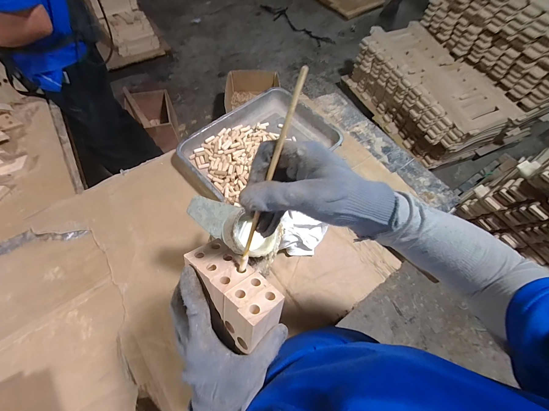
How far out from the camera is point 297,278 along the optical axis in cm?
53.6

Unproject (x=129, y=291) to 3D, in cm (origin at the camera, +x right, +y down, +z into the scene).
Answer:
(-30.3, 18.1, 49.5)

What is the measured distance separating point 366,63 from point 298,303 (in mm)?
1762

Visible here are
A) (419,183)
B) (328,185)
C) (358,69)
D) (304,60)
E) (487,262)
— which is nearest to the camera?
(328,185)

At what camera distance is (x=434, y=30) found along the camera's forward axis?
1.583 metres

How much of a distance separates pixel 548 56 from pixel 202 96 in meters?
2.056

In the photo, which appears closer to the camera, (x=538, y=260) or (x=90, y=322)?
(x=90, y=322)

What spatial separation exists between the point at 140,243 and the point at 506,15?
77.95 inches

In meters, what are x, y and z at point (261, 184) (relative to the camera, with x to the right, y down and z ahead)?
(-0.010, -0.017, 0.185)

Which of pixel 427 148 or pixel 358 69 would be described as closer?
pixel 427 148

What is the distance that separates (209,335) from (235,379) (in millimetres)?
44

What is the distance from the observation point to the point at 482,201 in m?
0.997

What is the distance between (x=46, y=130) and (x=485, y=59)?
2.229 meters

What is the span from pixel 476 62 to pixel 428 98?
505 mm

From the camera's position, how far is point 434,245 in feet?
0.776

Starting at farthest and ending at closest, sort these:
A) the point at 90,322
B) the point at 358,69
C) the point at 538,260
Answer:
the point at 358,69 → the point at 538,260 → the point at 90,322

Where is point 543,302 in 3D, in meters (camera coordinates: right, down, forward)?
(0.238, 0.086, 0.209)

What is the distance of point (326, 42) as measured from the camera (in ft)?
7.141

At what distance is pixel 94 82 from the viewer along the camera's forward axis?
82.3 cm

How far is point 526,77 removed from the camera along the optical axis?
1.304 metres

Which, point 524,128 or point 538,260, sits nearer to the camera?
point 538,260

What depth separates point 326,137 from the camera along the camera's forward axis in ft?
2.291

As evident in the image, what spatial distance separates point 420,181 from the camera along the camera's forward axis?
0.677 metres
